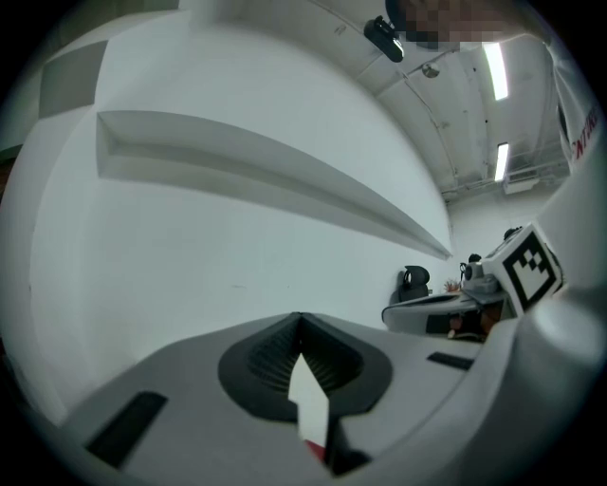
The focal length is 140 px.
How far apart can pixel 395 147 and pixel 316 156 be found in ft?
3.637

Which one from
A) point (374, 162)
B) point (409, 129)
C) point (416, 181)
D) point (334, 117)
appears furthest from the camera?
point (409, 129)

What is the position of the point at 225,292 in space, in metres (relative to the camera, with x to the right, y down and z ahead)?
(-0.234, 0.150, 0.384)

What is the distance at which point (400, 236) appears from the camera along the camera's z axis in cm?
104.8

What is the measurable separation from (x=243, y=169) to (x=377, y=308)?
39.20 inches

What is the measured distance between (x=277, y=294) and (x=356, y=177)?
547 millimetres

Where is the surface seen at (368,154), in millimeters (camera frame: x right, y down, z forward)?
(344, -470, 649)

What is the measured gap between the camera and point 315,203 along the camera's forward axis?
0.605m

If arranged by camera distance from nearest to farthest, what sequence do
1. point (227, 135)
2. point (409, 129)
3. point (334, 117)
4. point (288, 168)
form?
point (227, 135) < point (288, 168) < point (334, 117) < point (409, 129)

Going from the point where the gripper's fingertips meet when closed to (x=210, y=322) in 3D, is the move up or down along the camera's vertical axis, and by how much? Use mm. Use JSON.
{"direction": "down", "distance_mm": 182}

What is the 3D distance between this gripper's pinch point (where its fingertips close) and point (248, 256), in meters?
0.374

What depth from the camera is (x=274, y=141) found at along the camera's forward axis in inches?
14.40

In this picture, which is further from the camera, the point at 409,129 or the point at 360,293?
the point at 409,129

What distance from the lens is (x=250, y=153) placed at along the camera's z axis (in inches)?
16.24

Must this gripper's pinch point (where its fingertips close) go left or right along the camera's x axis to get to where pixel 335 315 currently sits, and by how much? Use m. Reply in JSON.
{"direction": "right", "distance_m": 0.134}

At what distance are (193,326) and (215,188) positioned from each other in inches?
16.77

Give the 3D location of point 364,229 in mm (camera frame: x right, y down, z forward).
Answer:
(347, -77, 774)

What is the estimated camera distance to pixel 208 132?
0.304m

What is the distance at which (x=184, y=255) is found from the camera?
337 millimetres

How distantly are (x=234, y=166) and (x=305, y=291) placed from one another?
0.526 m

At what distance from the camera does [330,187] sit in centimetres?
61.0

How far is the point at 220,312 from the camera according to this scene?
36.8 cm

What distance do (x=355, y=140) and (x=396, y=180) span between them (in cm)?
43.3

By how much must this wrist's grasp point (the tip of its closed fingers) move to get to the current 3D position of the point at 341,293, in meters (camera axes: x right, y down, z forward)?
(0.169, 0.182, 0.516)

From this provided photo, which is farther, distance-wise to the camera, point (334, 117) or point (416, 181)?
point (416, 181)

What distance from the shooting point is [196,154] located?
0.369m

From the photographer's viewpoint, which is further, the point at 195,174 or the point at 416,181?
the point at 416,181
